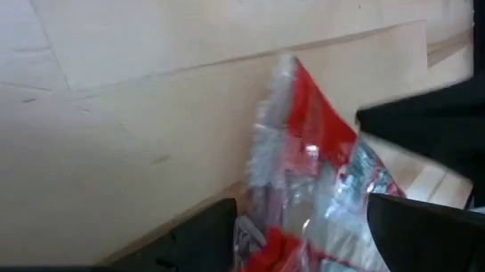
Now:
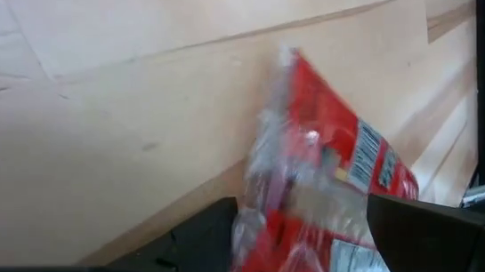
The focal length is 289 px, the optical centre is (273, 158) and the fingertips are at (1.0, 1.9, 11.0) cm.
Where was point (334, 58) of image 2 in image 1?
[335, 80]
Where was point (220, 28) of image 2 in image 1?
[230, 49]
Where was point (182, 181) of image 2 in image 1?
[188, 194]
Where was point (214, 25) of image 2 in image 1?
[225, 47]
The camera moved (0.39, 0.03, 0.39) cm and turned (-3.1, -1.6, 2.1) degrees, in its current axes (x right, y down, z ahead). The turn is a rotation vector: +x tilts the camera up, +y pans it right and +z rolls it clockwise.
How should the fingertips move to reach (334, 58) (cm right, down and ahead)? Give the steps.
Same point in image 1: (335, 80)
Lens distortion: small
Corrected for the turn = (335, 80) rotated by (3.1, 1.6, -2.1) degrees = (341, 60)
Shift in x = 341 - 334 = 7 px, too small to triangulate
Depth by eye ≈ 15.0 cm
Right of the camera = (x - centre x) * depth / focal length = (334 - 273) * 15.0 / 289 = 3.2 cm
Down from the camera = (y - centre y) * depth / focal length = (58 - 158) * 15.0 / 289 = -5.2 cm
From the fingertips = (right, down, depth) - fingertips = (3.2, -5.2, 15.0) - (1.0, 1.9, 11.0) = (2.2, -7.1, 4.0) cm
Is that point where the fingertips would close? no
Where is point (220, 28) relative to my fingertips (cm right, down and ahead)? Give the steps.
Same point in image 1: (230, 49)
Lens distortion: small
Corrected for the turn = (230, 49) rotated by (3.1, 1.6, -2.1) degrees = (233, 33)
Shift in x = 233 - 220 = 13 px
Pixels from centre = 233 - 273 = -40 px
Depth = (focal length * move right - pixels from centre * move ahead) / shift = (289 * 0.39 - (-40) * 0.39) / 13 = (112.71 - (-15.6)) / 13 = 128.31 / 13 = 9.9 cm
Right of the camera = (x - centre x) * depth / focal length = (220 - 273) * 9.9 / 289 = -1.8 cm
Down from the camera = (y - centre y) * depth / focal length = (28 - 158) * 9.9 / 289 = -4.5 cm
From the fingertips = (right, down, depth) - fingertips = (-1.8, -4.5, 9.9) - (1.0, 1.9, 11.0) = (-2.8, -6.4, -1.1) cm
Is that point where the fingertips would close? no
